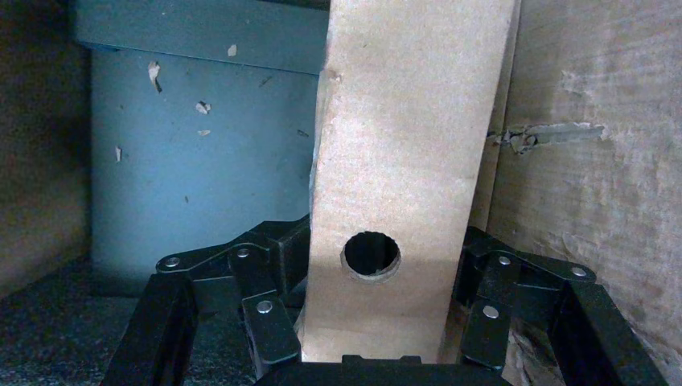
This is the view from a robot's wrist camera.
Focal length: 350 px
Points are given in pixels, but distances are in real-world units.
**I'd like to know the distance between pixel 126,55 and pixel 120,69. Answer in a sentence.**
In the real scene, pixel 126,55 and pixel 120,69 are separated by 1.1 centimeters, point to point.

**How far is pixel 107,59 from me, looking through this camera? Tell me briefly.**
Pixel 107,59 is at a depth of 23.6 centimeters.

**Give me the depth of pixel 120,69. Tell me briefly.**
The distance between the lens and pixel 120,69 is 23.8 centimeters.

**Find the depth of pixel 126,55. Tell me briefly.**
The image puts pixel 126,55 at a depth of 23.6 centimeters.

